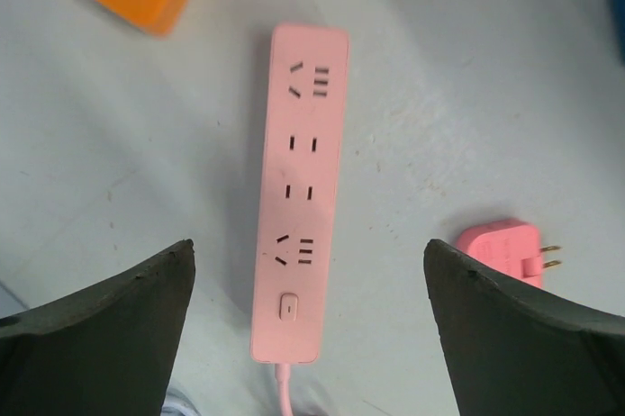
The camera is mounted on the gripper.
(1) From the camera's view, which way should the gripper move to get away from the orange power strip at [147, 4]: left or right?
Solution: Right
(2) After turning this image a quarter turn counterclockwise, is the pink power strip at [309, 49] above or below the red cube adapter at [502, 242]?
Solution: Below
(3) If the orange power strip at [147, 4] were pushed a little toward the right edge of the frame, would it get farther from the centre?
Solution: No
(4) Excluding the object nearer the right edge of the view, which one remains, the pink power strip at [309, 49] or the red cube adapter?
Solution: The pink power strip
